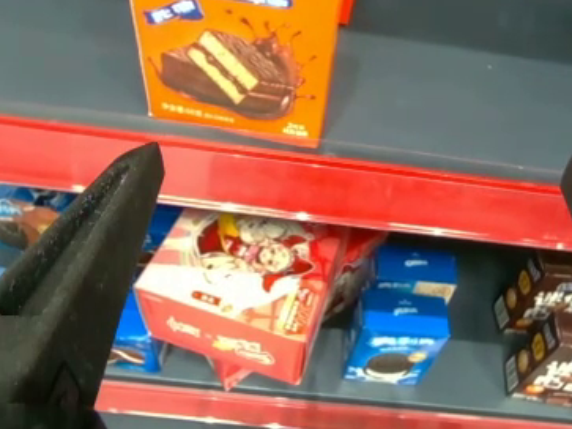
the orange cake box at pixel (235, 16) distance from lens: 0.242 meters.
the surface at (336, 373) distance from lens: 0.622 meters.
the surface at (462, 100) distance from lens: 0.333 meters.
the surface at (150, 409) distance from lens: 0.636 meters.
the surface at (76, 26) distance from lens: 0.351 meters.
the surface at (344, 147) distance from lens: 0.297 meters.
